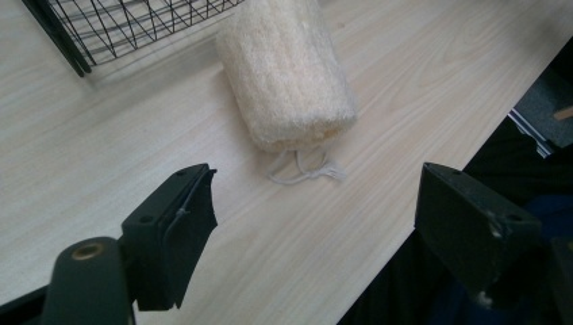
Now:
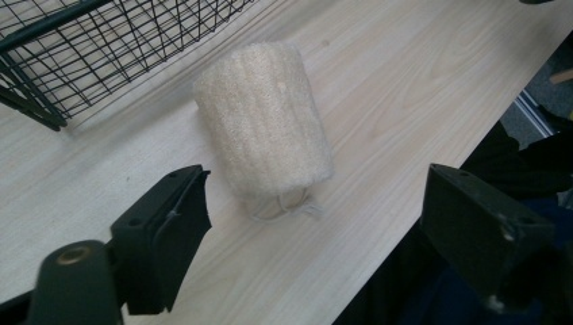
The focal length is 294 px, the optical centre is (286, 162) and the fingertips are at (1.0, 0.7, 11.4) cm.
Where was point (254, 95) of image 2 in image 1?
[278, 29]
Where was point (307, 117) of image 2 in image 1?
[329, 58]
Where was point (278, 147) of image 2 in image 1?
[302, 77]
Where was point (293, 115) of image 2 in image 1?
[316, 52]
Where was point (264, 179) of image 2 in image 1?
[287, 108]
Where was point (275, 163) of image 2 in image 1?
[298, 92]
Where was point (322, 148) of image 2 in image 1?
[345, 87]
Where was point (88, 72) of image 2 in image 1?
[117, 29]
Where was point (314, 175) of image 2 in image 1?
[338, 110]
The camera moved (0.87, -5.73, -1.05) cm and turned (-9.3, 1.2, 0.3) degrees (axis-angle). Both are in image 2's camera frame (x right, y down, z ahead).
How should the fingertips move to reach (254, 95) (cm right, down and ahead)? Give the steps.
Match in image 1: (278, 29)
Lens distortion: small
Corrected for the turn = (278, 29) rotated by (9.3, -1.2, -0.3) degrees = (270, -34)
Parallax in y = -34 - 95 = -129 px
Pixels from centre = -34 - 162 = -196 px
Depth = (focal length * move down - pixels from centre * move ahead) / parallax = (294 * (-5.73) - (-196) * (-1.05)) / (-129) = (-1684.62 - 205.8) / (-129) = -1890.42 / (-129) = 14.7 cm
Right of the camera = (x - centre x) * depth / focal length = (254 - 286) * 14.7 / 294 = -1.6 cm
Down from the camera = (y - centre y) * depth / focal length = (95 - 162) * 14.7 / 294 = -3.4 cm
From the fingertips = (right, down, depth) - fingertips = (-1.6, -3.4, 14.7) - (1.0, 0.7, 11.4) = (-2.6, -4.1, 3.3) cm
Is that point where the fingertips would close? no
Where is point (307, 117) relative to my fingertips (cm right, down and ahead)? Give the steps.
Match in image 1: (329, 58)
Lens distortion: small
Corrected for the turn = (329, 58) rotated by (9.3, -1.2, -0.3) degrees = (325, 1)
Parallax in y = 1 - 117 = -116 px
Pixels from centre = 1 - 162 = -161 px
Depth = (focal length * move down - pixels from centre * move ahead) / parallax = (294 * (-5.73) - (-161) * (-1.05)) / (-116) = (-1684.62 - 169.05) / (-116) = -1853.67 / (-116) = 16.0 cm
Right of the camera = (x - centre x) * depth / focal length = (307 - 286) * 16.0 / 294 = 1.1 cm
Down from the camera = (y - centre y) * depth / focal length = (117 - 162) * 16.0 / 294 = -2.4 cm
From the fingertips = (right, down, depth) - fingertips = (1.1, -2.4, 16.0) - (1.0, 0.7, 11.4) = (0.1, -3.1, 4.6) cm
Is that point where the fingertips would close? no
